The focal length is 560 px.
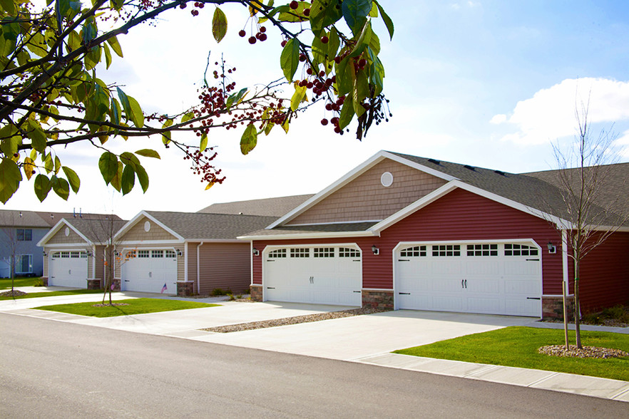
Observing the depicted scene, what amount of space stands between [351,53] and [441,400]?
7.00 metres

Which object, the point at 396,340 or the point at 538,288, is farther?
the point at 538,288

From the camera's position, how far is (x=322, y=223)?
22.7 m

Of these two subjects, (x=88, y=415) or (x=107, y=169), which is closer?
(x=107, y=169)

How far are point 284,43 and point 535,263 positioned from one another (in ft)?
48.0

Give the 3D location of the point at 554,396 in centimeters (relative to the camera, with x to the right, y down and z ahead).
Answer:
(338, 264, 793)

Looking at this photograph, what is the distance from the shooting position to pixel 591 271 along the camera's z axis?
53.4 feet

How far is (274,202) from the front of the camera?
40875 mm

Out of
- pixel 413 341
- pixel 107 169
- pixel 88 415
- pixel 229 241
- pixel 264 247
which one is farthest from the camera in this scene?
pixel 229 241

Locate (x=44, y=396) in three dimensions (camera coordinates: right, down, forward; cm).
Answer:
(-398, 276, 830)

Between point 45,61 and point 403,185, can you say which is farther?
point 403,185

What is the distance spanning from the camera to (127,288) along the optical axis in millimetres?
30266

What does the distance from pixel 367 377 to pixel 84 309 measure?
15051mm

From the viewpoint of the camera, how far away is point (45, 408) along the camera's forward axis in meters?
7.65

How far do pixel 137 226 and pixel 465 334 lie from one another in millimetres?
20850

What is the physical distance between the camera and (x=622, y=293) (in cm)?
1781

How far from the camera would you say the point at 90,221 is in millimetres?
33438

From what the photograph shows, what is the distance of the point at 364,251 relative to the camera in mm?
19609

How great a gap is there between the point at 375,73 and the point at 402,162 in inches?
729

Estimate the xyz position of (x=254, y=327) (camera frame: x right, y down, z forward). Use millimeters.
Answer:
(-1690, 3309, 15789)

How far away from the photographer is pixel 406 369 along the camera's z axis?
9.89m

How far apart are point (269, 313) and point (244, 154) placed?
16.3m

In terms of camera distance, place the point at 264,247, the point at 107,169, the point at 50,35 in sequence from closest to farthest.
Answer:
1. the point at 107,169
2. the point at 50,35
3. the point at 264,247
